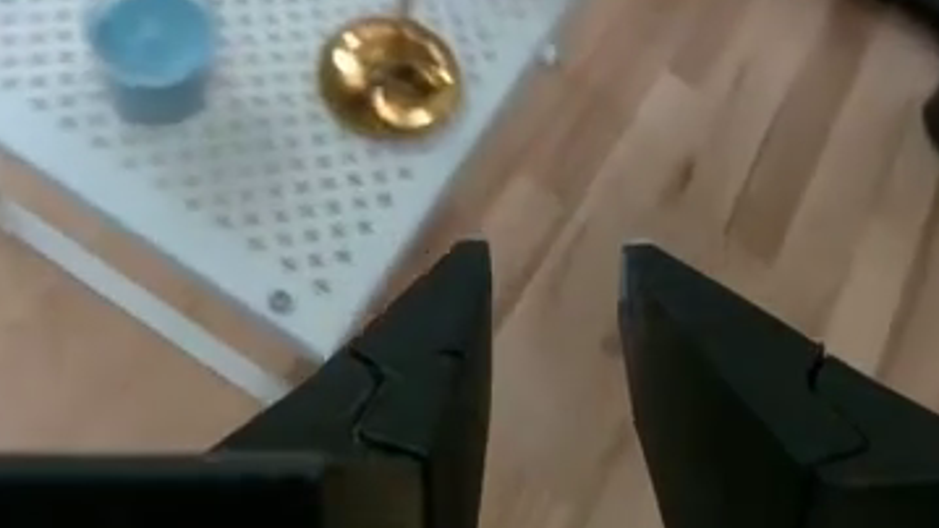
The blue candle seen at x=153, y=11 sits 0.291m from the gripper's fingertips.
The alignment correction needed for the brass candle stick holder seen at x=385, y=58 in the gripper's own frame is 0.054m left and 0.042m down.
